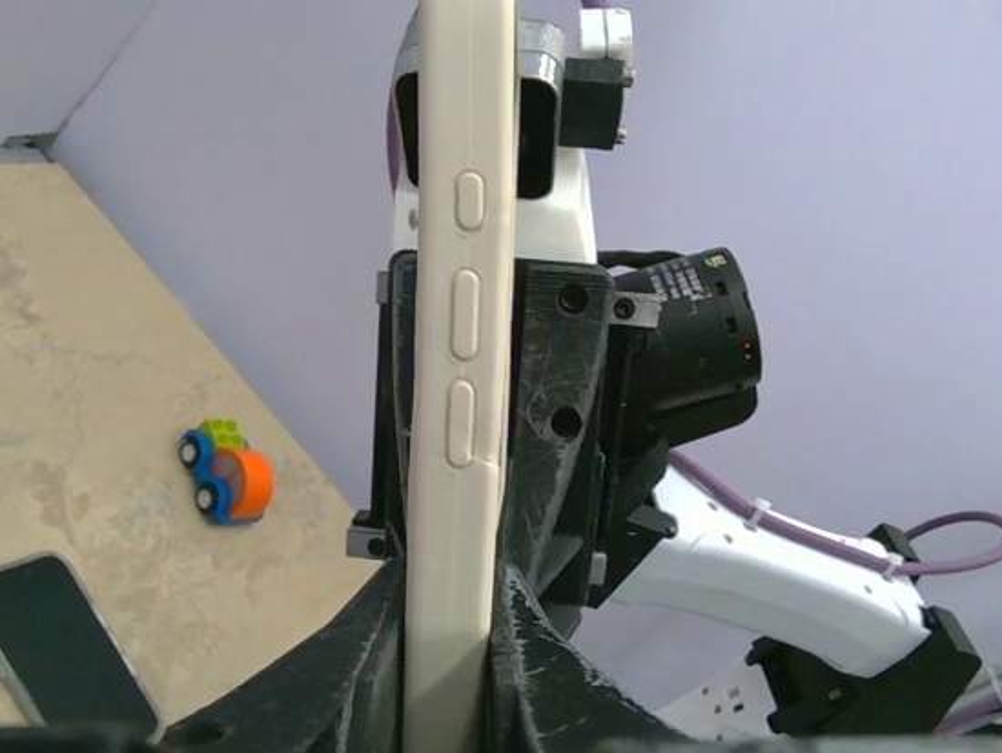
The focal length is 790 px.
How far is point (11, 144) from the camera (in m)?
0.805
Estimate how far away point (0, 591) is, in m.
0.505
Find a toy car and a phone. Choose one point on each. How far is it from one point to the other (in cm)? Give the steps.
Toy car: at (232, 469), depth ≈ 68.6 cm
Phone: at (48, 646), depth ≈ 50.9 cm
Gap across the image ≈ 12.7 cm
Depth gap = 68.6 - 50.9 = 17.7 cm
Straight-line distance = sqrt(gap across the image^2 + depth gap^2) = sqrt(12.7^2 + 17.7^2) = 21.8 cm
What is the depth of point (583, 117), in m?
0.203
